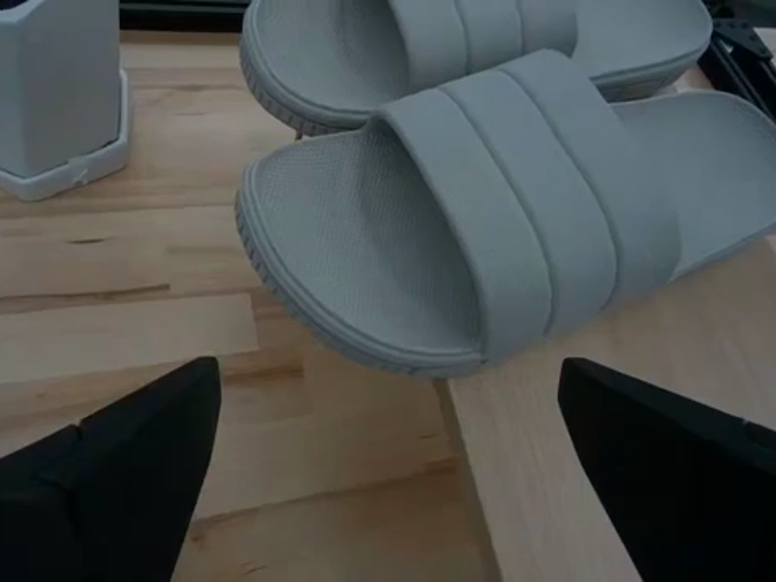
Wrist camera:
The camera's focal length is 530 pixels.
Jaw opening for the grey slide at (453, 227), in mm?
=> 97
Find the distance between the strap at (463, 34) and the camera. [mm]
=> 206
